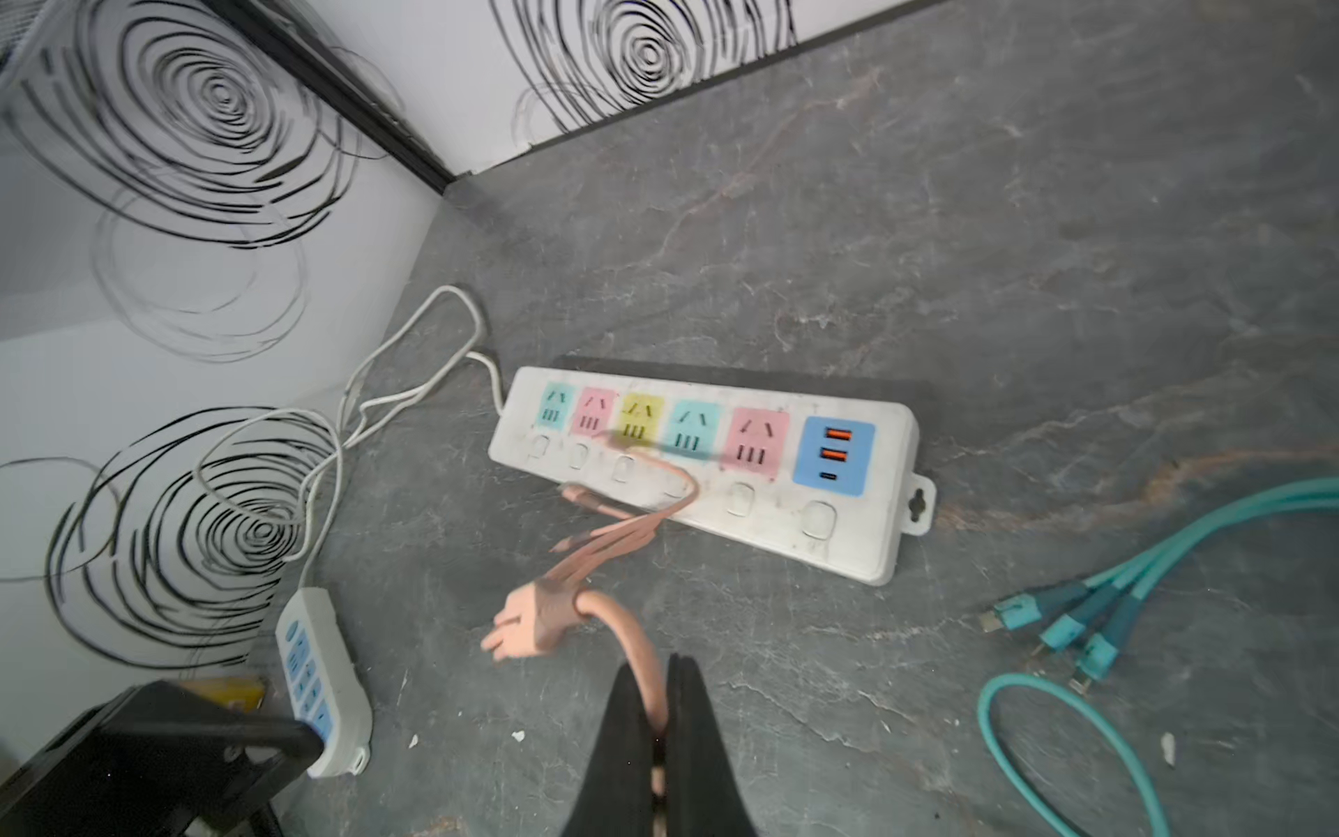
Is the width of the white plastic power strip @ x=797, y=466 above 50 mm? Write 1 for yes and 0 for no.
Answer:
1
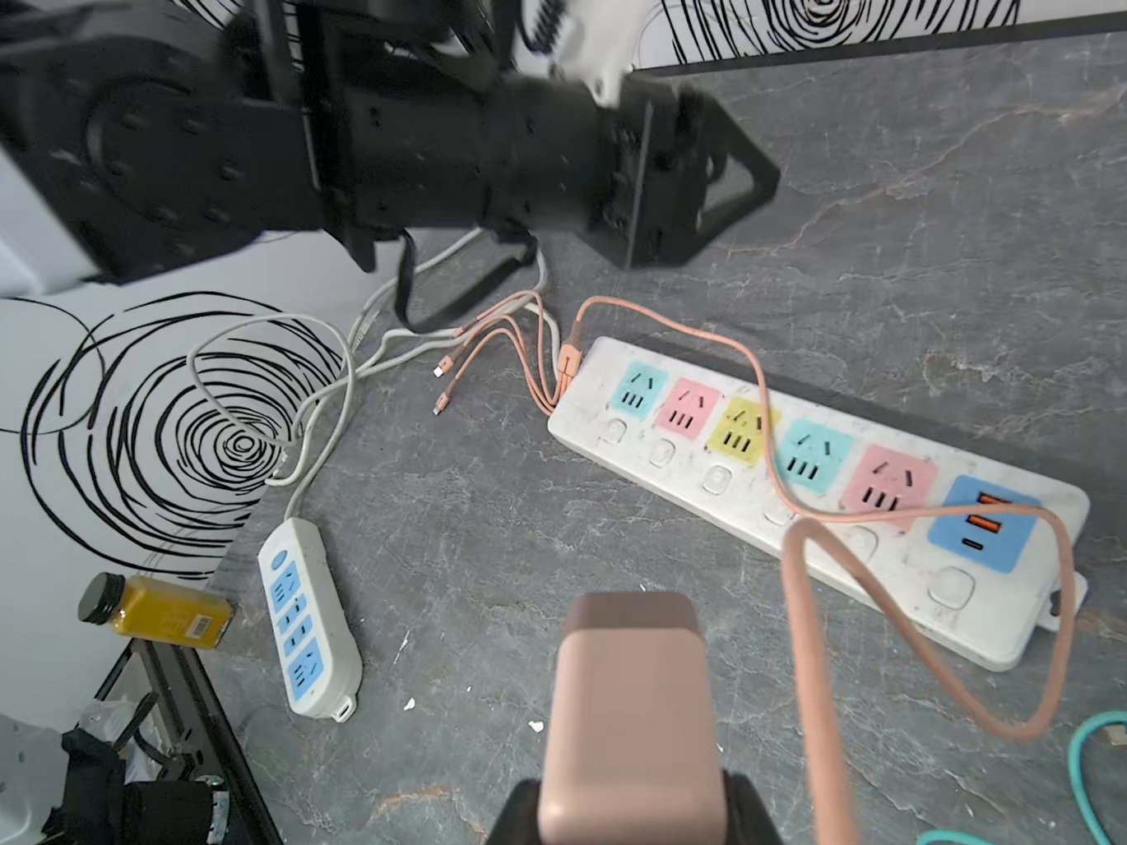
Is the width of the white power strip @ x=319, y=655 above 100 mm? Write 1 for yes and 0 for no.
Answer:
0
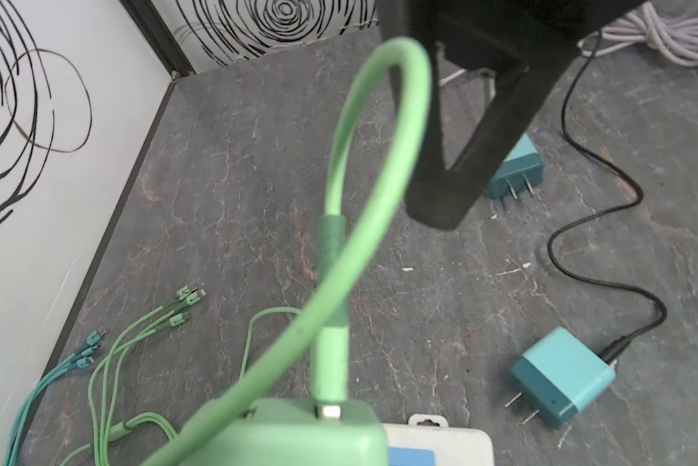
Is the width of the plug @ x=559, y=374 above 100 mm? Write 1 for yes and 0 for no.
Answer:
0
